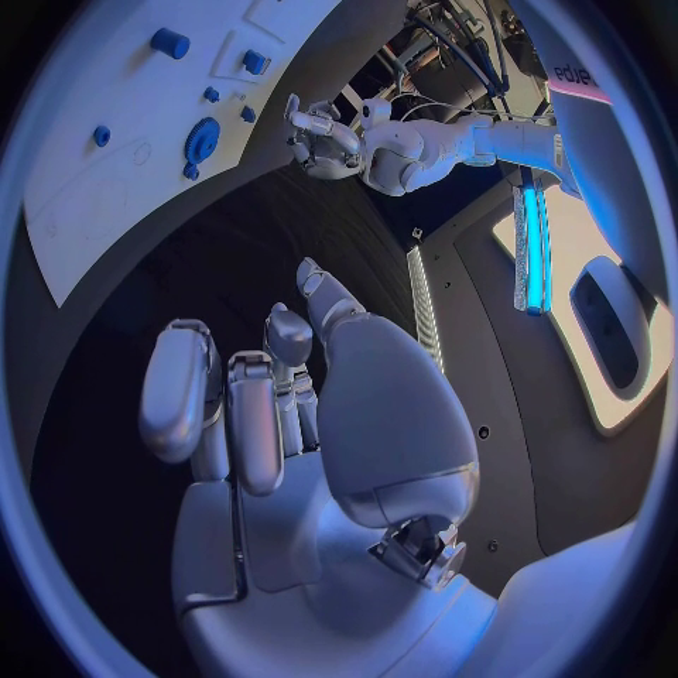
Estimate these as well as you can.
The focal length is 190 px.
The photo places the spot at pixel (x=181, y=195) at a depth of 0.24 m.
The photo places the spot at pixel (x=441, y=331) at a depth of 1.70 m.
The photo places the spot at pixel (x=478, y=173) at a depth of 1.82 m.
